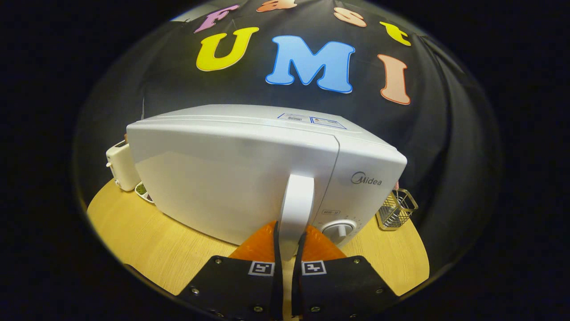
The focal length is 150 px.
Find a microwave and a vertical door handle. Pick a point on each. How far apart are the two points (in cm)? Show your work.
Microwave: at (249, 170), depth ≈ 11.1 cm
Vertical door handle: at (296, 209), depth ≈ 9.6 cm
Offset across the image ≈ 4.7 cm
Depth offset = 11.1 - 9.6 = 1.5 cm
Distance = sqrt(offset across the image^2 + depth offset^2) = sqrt(4.7^2 + 1.5^2) = 4.9 cm
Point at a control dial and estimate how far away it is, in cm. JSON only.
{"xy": [339, 229], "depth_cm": 13.1}
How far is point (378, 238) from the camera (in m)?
0.264
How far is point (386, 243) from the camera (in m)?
0.247
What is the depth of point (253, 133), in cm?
9.7
